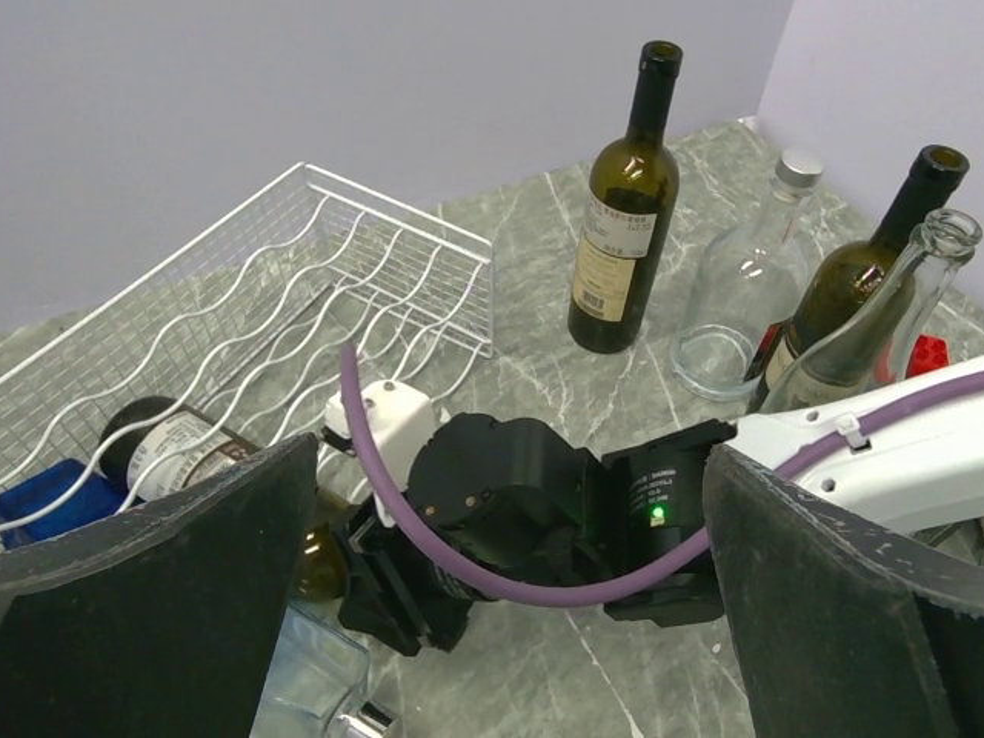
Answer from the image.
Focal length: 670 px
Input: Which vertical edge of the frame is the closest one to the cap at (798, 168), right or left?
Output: right
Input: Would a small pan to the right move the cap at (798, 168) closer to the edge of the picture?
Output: no
